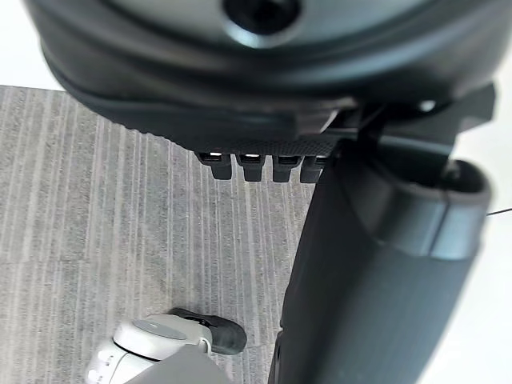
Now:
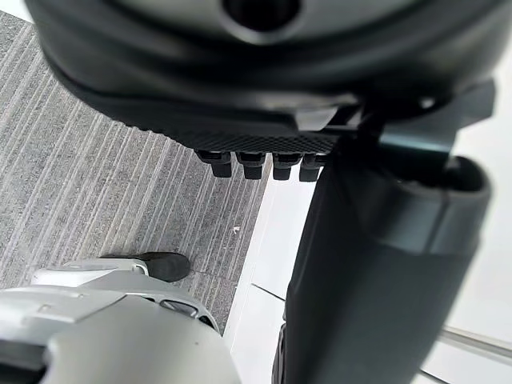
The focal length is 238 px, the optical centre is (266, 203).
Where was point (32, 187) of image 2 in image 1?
[165, 227]
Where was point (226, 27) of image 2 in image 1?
moved
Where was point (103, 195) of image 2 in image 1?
[219, 215]
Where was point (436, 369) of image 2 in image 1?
out of view
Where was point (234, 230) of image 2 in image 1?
hidden
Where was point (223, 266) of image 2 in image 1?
hidden
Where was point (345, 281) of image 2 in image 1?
on the gripper
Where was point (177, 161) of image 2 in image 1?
hidden
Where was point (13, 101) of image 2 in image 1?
[119, 163]
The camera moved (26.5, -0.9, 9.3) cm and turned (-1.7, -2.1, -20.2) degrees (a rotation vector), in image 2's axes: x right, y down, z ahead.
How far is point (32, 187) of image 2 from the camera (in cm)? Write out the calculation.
Match in image 1: (165, 227)
Lens distortion: small
Corrected for the turn = (165, 227) rotated by (1.7, 2.1, 20.2) degrees = (174, 185)
Shift in x = 174 − 32 = 142 px
Pixels from centre = 174 − 266 = -92 px
Depth = (focal length × move right − pixels from centre × move ahead) ÷ shift = (238 × 26.5 − (-92) × 9.3) ÷ 142 = (6307 − (-855.6)) ÷ 142 = 7162.6 ÷ 142 = 50.4 cm
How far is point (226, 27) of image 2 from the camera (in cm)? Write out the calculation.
Match in image 1: it moved, so can't triangulate
Depth ≈ 4.0 cm
